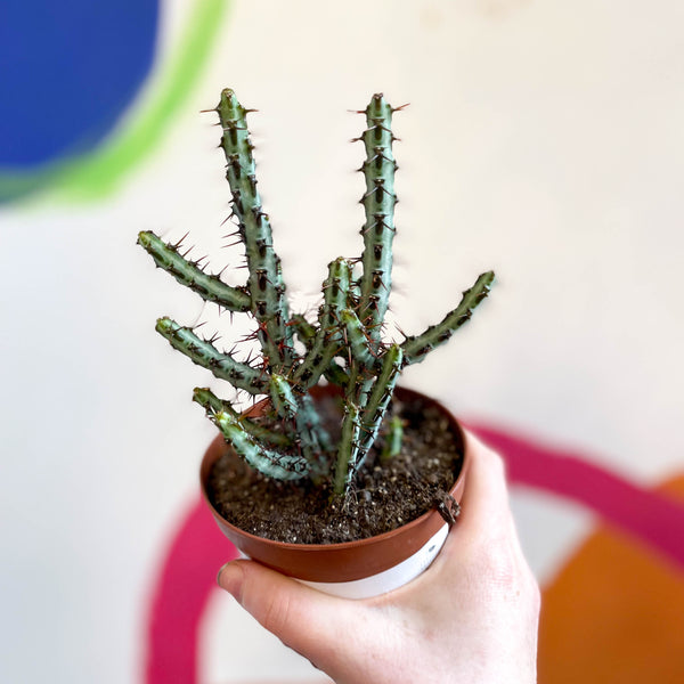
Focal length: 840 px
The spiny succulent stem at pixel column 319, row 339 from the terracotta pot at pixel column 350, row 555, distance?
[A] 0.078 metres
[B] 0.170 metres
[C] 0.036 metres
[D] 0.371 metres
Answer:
A
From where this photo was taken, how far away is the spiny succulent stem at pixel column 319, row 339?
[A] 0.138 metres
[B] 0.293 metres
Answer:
B
